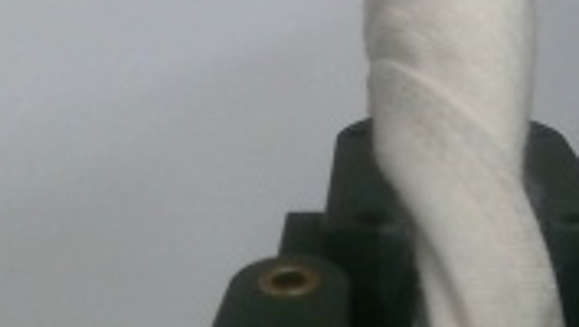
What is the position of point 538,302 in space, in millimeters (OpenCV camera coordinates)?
(29, 16, 78)

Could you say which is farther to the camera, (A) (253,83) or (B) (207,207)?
(A) (253,83)

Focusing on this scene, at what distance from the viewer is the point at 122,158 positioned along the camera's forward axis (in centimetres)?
31.4

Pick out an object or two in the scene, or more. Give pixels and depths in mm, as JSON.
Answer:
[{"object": "cloth", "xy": [475, 259], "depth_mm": 81}]

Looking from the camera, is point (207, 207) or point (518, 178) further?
point (207, 207)

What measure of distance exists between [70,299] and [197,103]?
0.357ft

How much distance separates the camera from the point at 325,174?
12.65 inches

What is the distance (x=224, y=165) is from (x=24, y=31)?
0.369ft

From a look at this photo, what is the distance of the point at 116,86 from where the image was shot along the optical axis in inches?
13.27

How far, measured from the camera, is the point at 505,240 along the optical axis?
0.267 feet

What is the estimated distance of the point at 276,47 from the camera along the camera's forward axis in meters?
0.365

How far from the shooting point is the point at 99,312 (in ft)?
0.886

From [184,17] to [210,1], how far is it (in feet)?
0.061

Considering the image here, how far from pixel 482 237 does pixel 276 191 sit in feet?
0.765

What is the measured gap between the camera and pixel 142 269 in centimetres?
28.3

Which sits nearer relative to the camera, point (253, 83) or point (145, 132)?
point (145, 132)

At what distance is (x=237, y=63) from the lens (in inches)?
13.99

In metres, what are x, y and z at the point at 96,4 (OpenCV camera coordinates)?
(-0.090, -0.074, 0.367)
